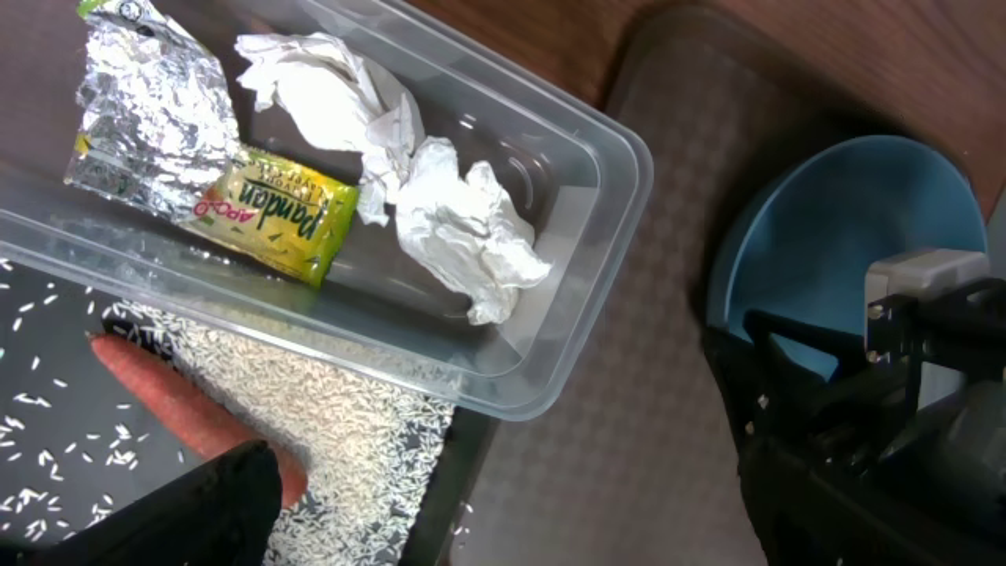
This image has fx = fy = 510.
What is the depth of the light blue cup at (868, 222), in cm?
31.6
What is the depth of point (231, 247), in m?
0.257
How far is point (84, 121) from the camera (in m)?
0.226
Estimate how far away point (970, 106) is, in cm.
37.3
